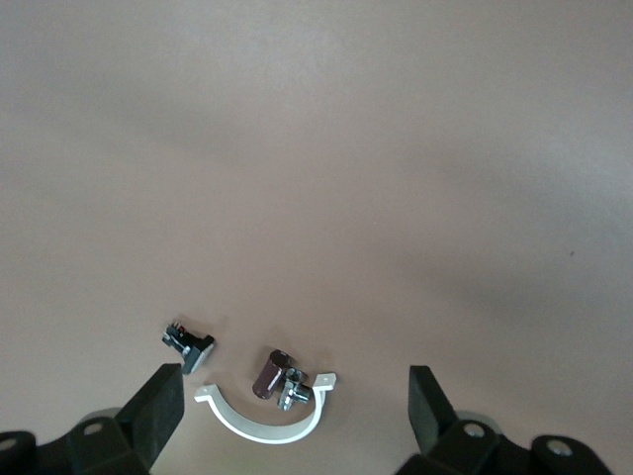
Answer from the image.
Q: quick q: the surface at (228, 253) under 87 centimeters from the cam? (Y/N)
A: Y
Q: Who's closer to the camera, the surface at (477, 124) or the surface at (580, 362)?
A: Closer: the surface at (477, 124)
Q: ok so the surface at (559, 40) and the surface at (73, 285), which one is further away from the camera in this shot
A: That would be the surface at (73, 285).
Q: Determine whether the surface at (459, 216) is located at a distance greater than 20 centimeters from the camera. (Y/N)
A: Y
Q: Looking at this photo, what's the depth of the surface at (183, 123)?
A: It's roughly 42.0 centimeters from the lens.
Q: Work out how far the surface at (228, 253) is from the surface at (477, 124).
A: They're about 30.7 centimeters apart.
